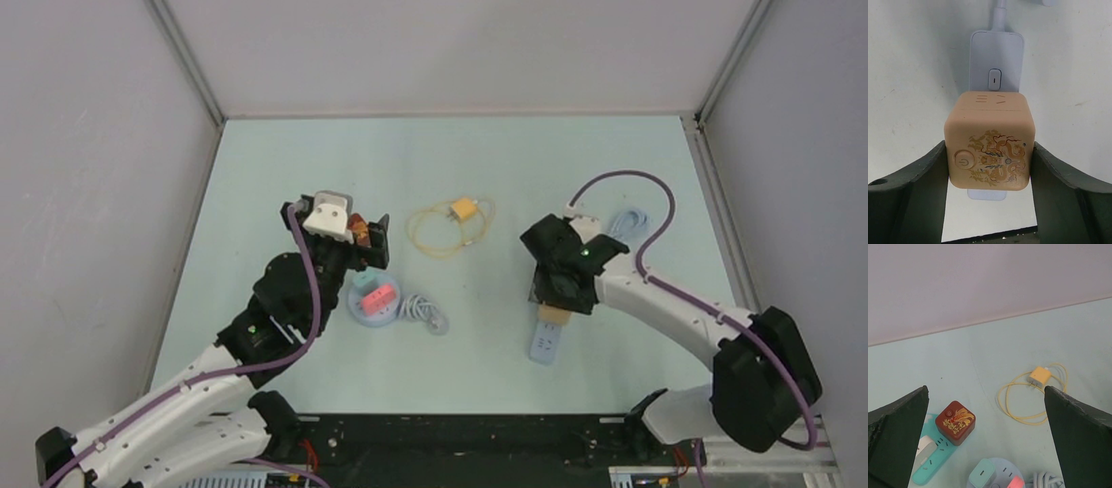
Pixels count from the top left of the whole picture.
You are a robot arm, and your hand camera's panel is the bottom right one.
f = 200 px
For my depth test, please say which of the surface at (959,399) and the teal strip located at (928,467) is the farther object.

The surface at (959,399).

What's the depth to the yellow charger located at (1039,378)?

48.1 centimeters.

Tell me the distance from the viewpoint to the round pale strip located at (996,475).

34.0 centimeters.

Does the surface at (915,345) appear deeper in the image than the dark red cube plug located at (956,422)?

Yes.

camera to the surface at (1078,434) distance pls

9.3 centimeters.

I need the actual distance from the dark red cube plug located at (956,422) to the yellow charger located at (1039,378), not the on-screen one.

23.5 centimeters.

